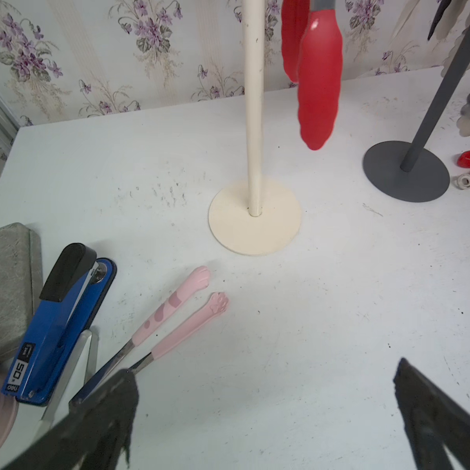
- To get my fingers lined up with the blue stapler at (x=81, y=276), which way and how far do I move sideways?
A. 0.208 meters to the left
B. 0.208 meters to the right
- A
- To get my fingers lined up with the grey textured case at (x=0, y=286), which way and how far do I move sideways?
A. 0.301 meters to the left
B. 0.301 meters to the right
- A
- Tell me the along-axis distance from the gripper's tips to the grey textured case.
A. 0.285 meters
B. 0.455 meters
C. 0.111 meters
D. 0.178 meters
- D
- Looking down the gripper's axis, how far ahead of the tips is the blue stapler?
A. 0.088 meters
B. 0.375 meters
C. 0.182 meters
D. 0.043 meters
- C
